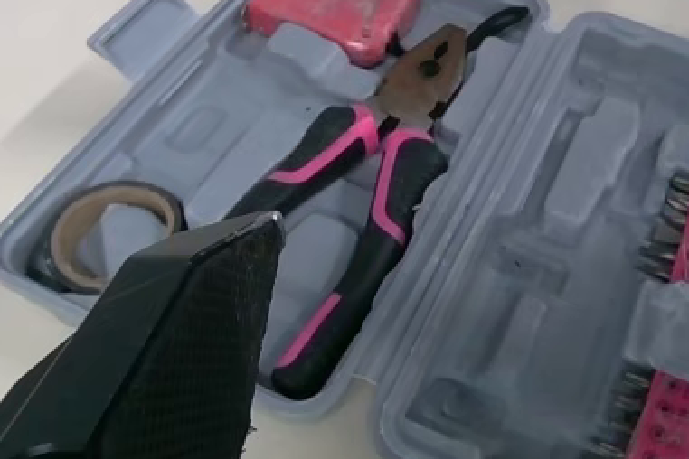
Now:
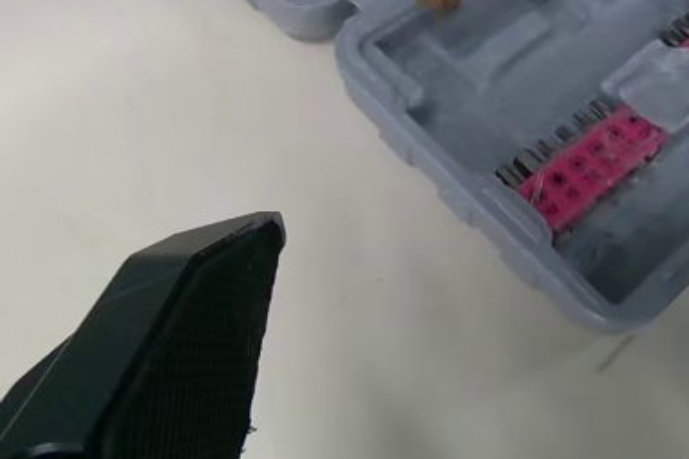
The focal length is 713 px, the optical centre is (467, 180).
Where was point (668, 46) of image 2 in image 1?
[661, 282]
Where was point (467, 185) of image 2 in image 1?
out of view
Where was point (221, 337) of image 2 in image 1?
on the gripper
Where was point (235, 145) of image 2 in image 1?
out of view
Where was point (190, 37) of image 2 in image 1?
out of view
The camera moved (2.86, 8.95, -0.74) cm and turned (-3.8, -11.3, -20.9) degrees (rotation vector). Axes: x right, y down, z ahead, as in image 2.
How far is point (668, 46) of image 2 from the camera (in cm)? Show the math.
Match in image 1: (661, 282)
Lens distortion: small
Without the rotation = (661, 282) rotated by (3.8, 11.3, 20.9) degrees = (771, 333)
Parallax in y = 333 - 46 = 287 px
Pixels from centre = 333 - 180 = 153 px
Depth = (focal length * move down - pixels from centre * move ahead) / parallax = (713 * 8.95 - 153 * (-0.74)) / 287 = (6381.35 - (-113.22)) / 287 = 6494.57 / 287 = 22.6 cm
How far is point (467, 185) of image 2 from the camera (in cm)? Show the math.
Match in image 1: out of view, so can't triangulate
Depth ~ 18.5 cm
